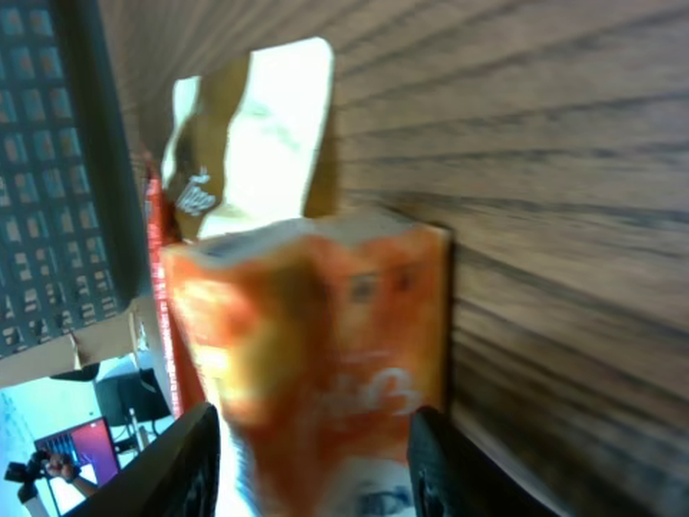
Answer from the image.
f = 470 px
I'd like the distance from the camera to point x=501, y=421.
Answer: Approx. 9 centimetres.
I need the actual distance from point x=98, y=404 to point x=355, y=376, not the on-screen one.
Answer: Approx. 319 centimetres.
I need the actual distance from point x=501, y=421 to point x=504, y=313, not the on-screen one.
Answer: Approx. 2 centimetres.
How far away from the viewer does point x=504, y=313 sit?
Answer: Approx. 9 centimetres.
In this picture, how far from the camera is point x=355, y=376?
Answer: Approx. 9 centimetres.
the camera and point x=98, y=404 more than 100 centimetres apart?
Answer: Yes.
